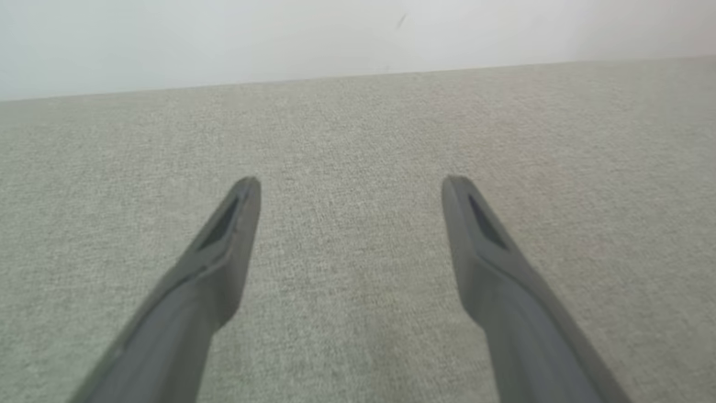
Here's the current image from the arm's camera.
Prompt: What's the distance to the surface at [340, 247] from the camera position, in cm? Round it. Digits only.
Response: 19

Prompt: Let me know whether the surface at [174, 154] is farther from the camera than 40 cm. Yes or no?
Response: No

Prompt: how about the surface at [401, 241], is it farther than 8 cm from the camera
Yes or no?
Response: Yes

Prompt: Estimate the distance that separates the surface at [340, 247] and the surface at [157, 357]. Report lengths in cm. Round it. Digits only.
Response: 12

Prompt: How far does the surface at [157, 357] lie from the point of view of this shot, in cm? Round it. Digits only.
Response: 6

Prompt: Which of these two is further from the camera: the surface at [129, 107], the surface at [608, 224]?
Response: surface at [129, 107]

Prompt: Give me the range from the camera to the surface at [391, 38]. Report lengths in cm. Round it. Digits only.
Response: 51

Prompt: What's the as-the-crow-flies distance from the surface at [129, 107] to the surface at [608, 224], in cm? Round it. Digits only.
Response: 29

